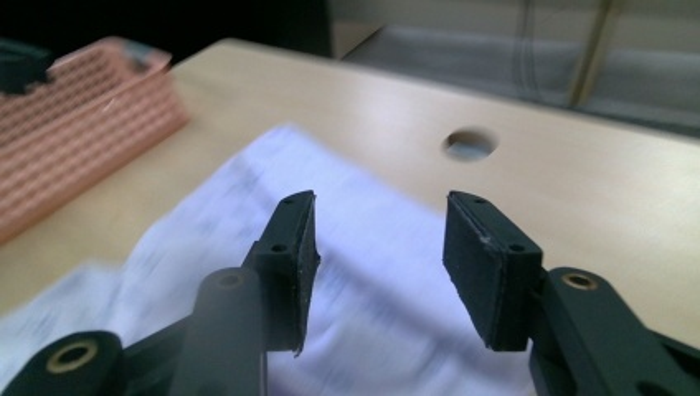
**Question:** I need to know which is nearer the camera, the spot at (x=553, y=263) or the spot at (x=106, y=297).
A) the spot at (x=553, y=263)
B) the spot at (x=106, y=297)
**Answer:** A

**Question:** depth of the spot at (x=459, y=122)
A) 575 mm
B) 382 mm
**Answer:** B

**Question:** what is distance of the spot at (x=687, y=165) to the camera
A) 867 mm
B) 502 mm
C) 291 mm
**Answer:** C

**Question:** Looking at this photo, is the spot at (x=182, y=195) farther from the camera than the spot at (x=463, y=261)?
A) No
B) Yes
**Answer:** B

